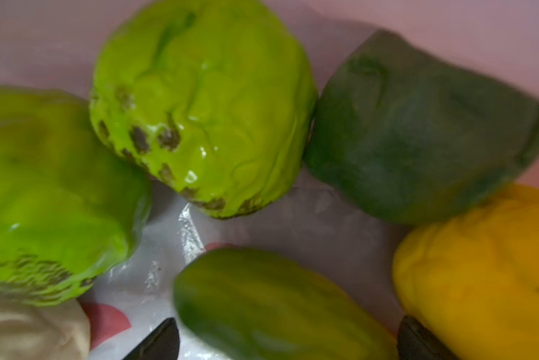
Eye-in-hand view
<question>To end up at the plastic bag at column 23, row 33, should the fruit at column 206, row 95 be nudged left or right?
Options: right | left</question>
<answer>left</answer>
<question>The plastic bag at column 23, row 33 is where the fruit at column 206, row 95 needs to go. Does it have to move closer to the camera or farther from the camera?
Options: farther | closer</question>
<answer>farther</answer>
<question>In image coordinates, must the plastic bag at column 23, row 33 move up or down to reach the fruit at column 206, row 95?
Options: down | up</question>
<answer>down</answer>
